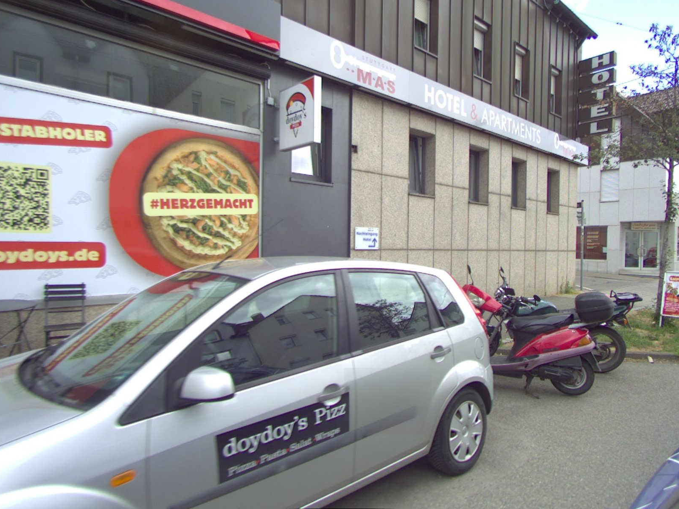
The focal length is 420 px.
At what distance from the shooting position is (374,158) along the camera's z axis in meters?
8.04

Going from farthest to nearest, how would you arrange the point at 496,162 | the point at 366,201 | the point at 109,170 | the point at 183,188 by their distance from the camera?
the point at 496,162 → the point at 366,201 → the point at 183,188 → the point at 109,170

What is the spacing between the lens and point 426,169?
30.7 ft

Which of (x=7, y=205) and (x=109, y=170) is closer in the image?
(x=7, y=205)

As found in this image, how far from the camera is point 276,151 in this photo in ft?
22.0

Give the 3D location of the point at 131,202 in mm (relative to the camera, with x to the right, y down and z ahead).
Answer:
(-2668, -639, 5430)

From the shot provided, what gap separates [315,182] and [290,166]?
599mm

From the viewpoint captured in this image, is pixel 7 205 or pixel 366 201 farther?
pixel 366 201

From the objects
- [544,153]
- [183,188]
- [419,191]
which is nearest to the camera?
[183,188]

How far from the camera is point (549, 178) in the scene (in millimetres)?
12605

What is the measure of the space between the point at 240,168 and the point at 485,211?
661 cm

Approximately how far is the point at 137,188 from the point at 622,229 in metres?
25.2

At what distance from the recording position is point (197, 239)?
5.95m

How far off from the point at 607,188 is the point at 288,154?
23.1 metres

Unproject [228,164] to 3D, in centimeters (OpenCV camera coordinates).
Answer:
(-164, -128, 624)

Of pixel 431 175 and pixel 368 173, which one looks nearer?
pixel 368 173

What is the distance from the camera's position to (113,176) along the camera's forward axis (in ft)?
17.3

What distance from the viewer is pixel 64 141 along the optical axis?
4933 millimetres

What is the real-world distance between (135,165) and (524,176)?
10256 mm

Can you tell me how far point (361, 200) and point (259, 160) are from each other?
212cm

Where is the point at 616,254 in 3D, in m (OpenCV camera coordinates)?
(15.33, 0.00, 23.13)

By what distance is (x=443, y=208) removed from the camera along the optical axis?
30.8 ft

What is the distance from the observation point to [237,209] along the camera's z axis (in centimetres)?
637
